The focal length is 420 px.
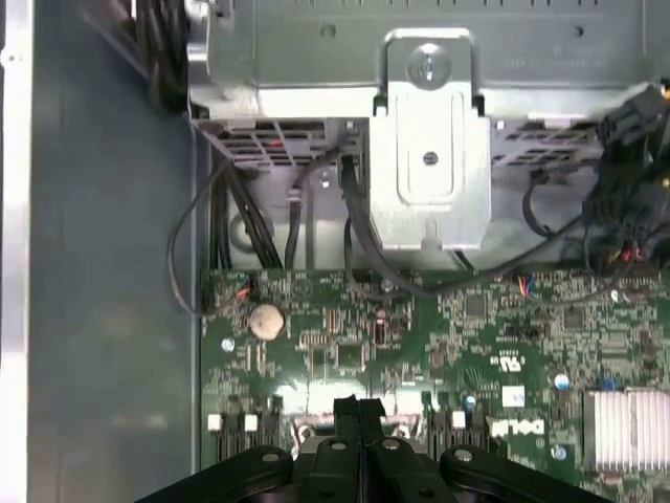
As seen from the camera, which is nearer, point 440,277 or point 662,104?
point 662,104

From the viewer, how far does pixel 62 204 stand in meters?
0.13

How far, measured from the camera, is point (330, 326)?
0.25 m

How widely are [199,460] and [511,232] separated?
0.24 meters

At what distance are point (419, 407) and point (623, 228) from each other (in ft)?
0.48

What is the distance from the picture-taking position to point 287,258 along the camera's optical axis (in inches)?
10.29

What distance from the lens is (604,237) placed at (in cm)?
25.2

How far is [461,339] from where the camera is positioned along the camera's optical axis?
248 mm

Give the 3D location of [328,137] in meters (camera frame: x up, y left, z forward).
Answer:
(0.057, 0.003, 0.198)

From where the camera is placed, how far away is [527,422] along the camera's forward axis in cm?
24.6

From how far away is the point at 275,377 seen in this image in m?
0.25

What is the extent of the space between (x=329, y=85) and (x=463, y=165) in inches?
2.50

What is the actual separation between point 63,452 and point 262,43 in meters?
0.16

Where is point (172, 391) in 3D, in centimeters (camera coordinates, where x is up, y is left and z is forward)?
(-7.0, 8.4, 21.4)

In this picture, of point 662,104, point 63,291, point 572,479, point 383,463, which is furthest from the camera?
point 572,479

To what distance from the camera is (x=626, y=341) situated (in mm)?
246

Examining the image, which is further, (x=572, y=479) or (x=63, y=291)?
(x=572, y=479)

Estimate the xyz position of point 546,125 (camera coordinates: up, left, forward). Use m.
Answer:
(0.056, -0.090, 0.175)

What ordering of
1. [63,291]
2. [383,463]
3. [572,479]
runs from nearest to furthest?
[383,463] < [63,291] < [572,479]

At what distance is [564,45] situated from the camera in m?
0.17

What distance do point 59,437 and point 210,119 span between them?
0.13 metres

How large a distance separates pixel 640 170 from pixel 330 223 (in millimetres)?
161

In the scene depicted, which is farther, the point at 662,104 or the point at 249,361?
the point at 249,361
